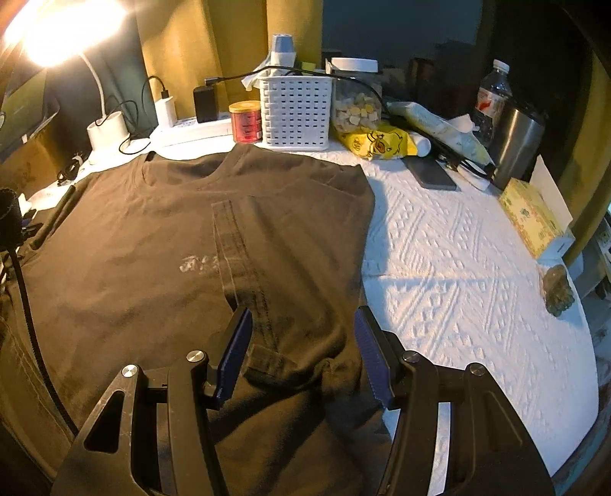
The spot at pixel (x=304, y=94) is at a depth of twenty-five centimetres.
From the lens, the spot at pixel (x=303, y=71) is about twenty-four centimetres away.
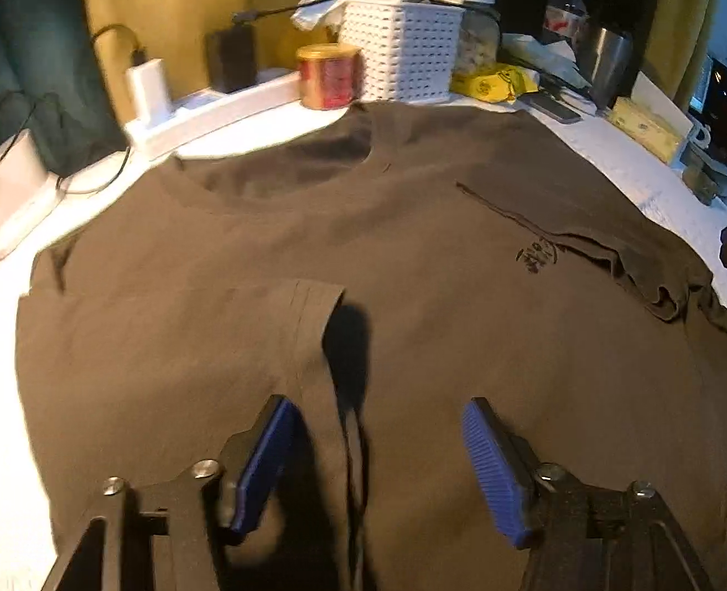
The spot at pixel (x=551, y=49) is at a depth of thirty-two centimetres.
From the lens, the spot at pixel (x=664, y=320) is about fifteen centimetres away.
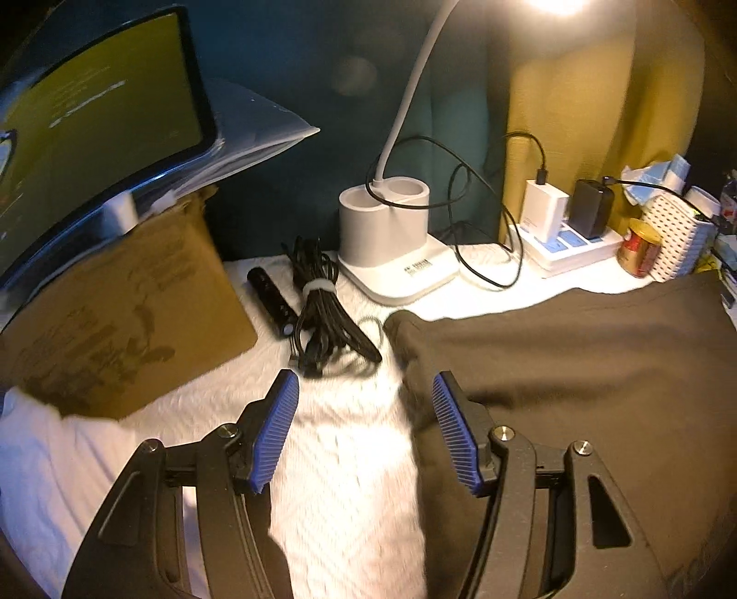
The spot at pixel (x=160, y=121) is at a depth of ten centimetres.
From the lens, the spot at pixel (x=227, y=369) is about nineteen centimetres away.
